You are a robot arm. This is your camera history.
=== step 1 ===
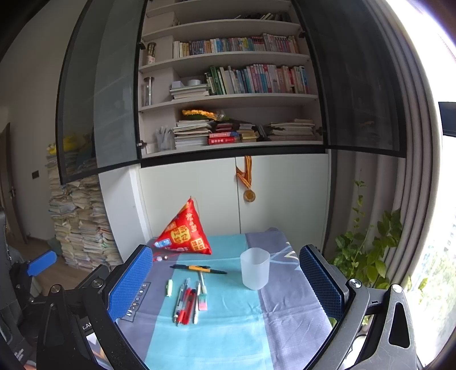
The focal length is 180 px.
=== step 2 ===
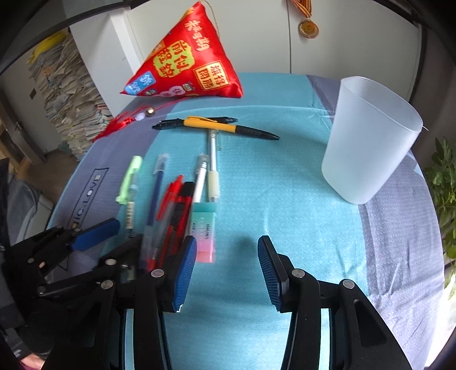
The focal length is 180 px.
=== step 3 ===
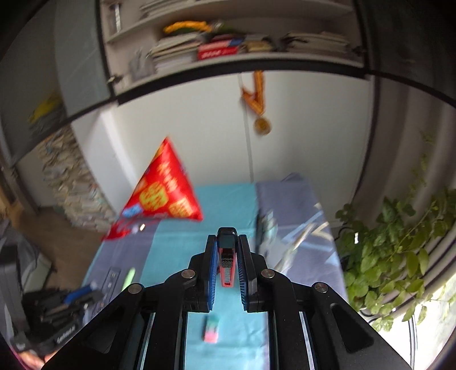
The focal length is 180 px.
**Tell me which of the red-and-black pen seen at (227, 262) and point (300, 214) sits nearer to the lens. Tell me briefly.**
the red-and-black pen seen at (227, 262)

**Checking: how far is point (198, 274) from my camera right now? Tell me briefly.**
Depth: 8.0 centimeters.

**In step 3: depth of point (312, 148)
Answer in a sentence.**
The camera is 62.5 centimeters from point (312, 148).

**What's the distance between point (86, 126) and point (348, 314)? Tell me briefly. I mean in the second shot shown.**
About 136.5 centimeters apart.

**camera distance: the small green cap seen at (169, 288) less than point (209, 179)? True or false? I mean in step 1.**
True

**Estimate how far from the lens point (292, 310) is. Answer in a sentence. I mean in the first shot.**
Point (292, 310) sits about 32.8 centimeters away.

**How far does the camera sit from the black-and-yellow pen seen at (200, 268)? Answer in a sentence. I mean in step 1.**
The depth is 50.8 centimeters.

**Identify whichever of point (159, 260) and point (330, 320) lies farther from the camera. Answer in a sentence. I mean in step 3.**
Point (159, 260) is further away.

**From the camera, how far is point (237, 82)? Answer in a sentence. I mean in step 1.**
It's 89.1 centimeters away.

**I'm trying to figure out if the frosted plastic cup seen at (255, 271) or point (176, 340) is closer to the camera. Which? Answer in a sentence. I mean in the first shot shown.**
Point (176, 340) sits closer.

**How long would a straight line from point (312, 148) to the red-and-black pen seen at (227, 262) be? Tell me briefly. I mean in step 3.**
Straight line: 65.0 centimeters.

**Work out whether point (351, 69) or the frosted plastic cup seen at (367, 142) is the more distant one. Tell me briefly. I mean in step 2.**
Farther: point (351, 69)

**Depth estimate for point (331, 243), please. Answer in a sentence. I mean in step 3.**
It's about 31.1 centimeters away.

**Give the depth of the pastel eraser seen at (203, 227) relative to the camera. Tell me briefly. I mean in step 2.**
Depth: 13.4 centimeters.

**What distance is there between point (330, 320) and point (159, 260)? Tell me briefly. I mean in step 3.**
Looks like 37.0 centimeters.

